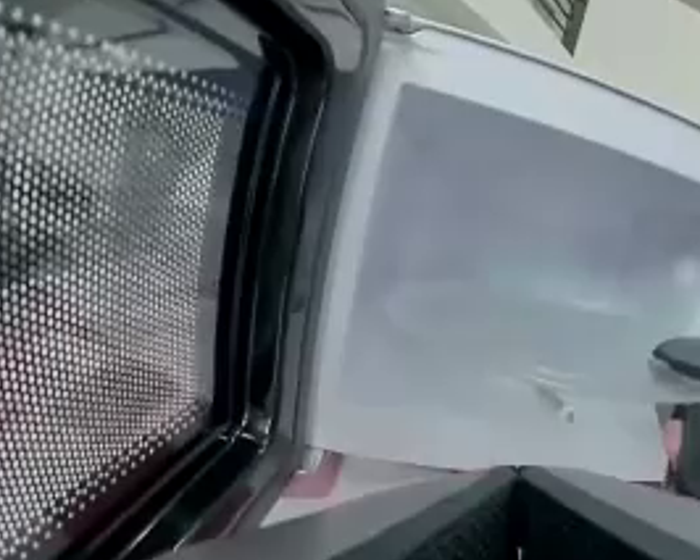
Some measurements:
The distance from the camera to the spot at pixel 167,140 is 11.3 centimeters.
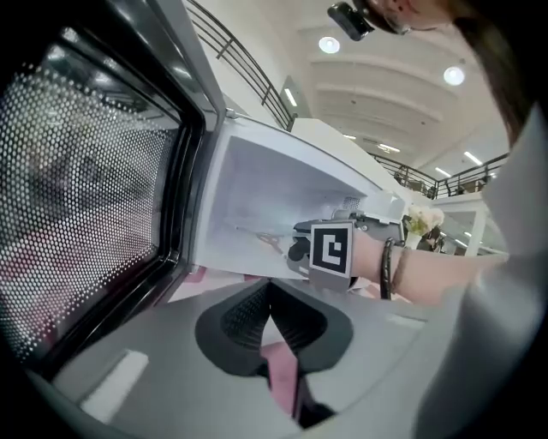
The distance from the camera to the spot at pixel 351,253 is 10.6 centimeters.
